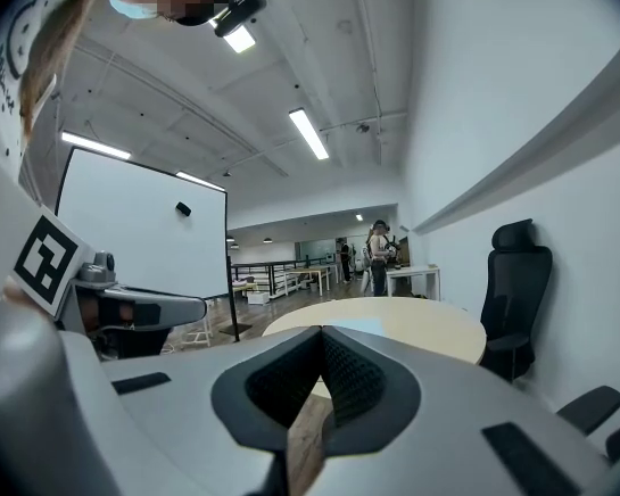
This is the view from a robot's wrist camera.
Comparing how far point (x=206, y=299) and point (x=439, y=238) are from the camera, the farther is point (x=439, y=238).
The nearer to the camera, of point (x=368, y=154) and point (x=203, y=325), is point (x=203, y=325).
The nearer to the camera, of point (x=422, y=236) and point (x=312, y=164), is point (x=422, y=236).
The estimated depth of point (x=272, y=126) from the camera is 2.7 meters.
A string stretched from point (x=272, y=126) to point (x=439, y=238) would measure 3.4 meters.
